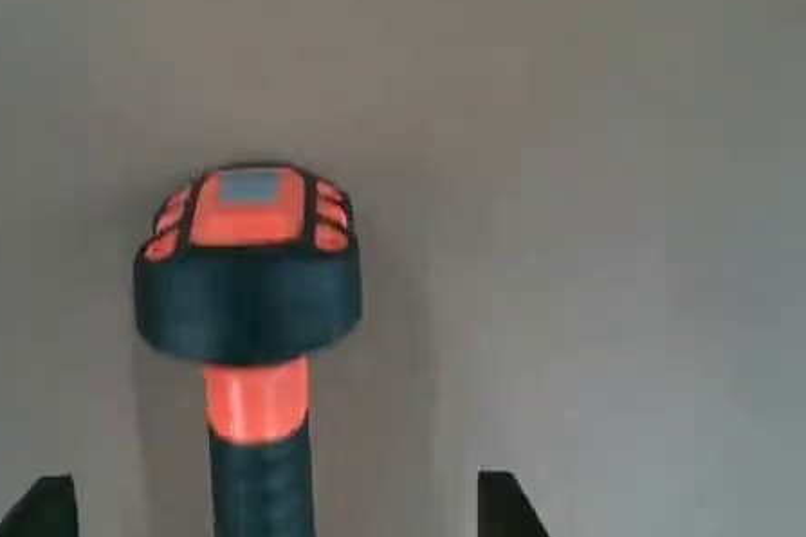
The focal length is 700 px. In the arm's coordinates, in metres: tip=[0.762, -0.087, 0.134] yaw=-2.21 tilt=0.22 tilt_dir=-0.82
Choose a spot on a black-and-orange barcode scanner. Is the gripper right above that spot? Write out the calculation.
Black-and-orange barcode scanner: at (249, 287)
Going straight down, the gripper lands at: (286, 439)
Gap right in the picture ≈ -0.010 m
Gap up in the picture ≈ 0.045 m
Picture right, in the arm's axes = (cos(yaw), sin(yaw)) = (cos(-2.21), sin(-2.21)) = (-0.597, -0.803)
Picture up, in the arm's axes = (-sin(yaw), cos(yaw)) = (0.803, -0.597)
Move = gap right × picture right + gap up × picture up = -0.010 × (-0.597, -0.803) + 0.045 × (0.803, -0.597) = (0.042, -0.019) m
New position = tip + move = (0.762, -0.087) + (0.042, -0.019) = (0.804, -0.106) m
Length of the move = √(0.042² + (-0.019)²) = 0.046 m
Lined up (within 0.02 m)? 0.046 ≥ 0.02, so no
